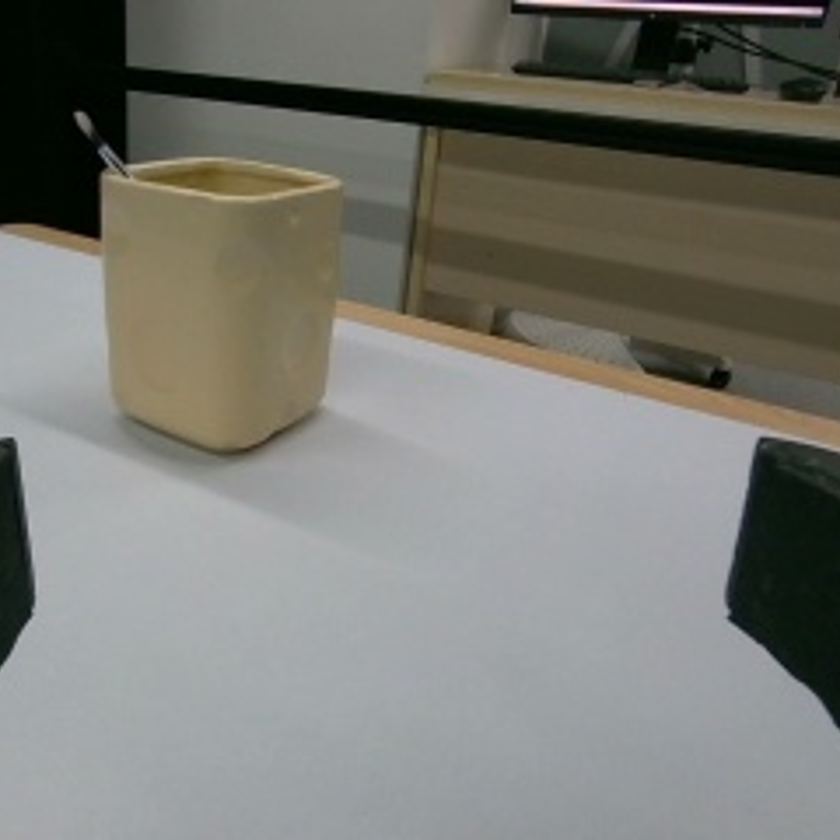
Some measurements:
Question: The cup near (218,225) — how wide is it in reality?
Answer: 96 mm.

